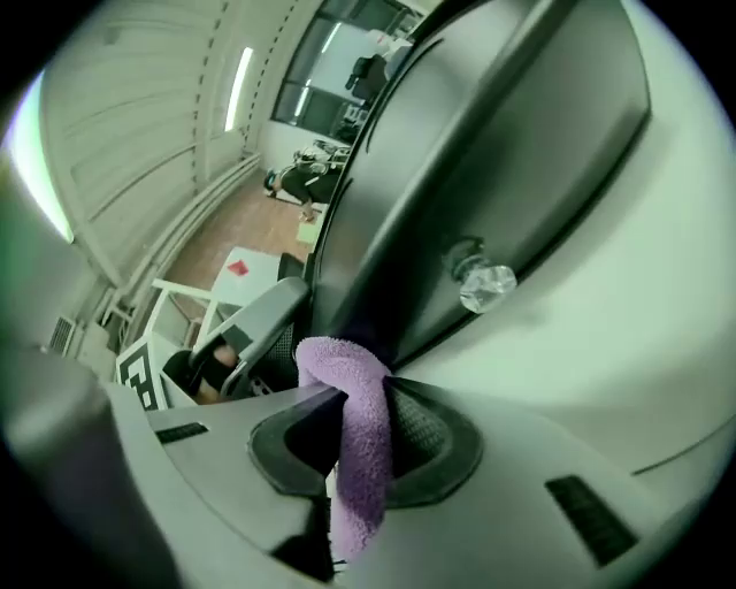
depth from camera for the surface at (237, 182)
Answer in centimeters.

About 254.7 centimeters.

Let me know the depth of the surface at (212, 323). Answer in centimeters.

About 95.9 centimeters.

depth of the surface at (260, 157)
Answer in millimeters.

About 3105 millimeters.

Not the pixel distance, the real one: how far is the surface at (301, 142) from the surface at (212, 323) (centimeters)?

About 433.6 centimeters.

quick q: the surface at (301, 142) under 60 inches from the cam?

No.

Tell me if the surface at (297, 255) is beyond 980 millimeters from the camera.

Yes.

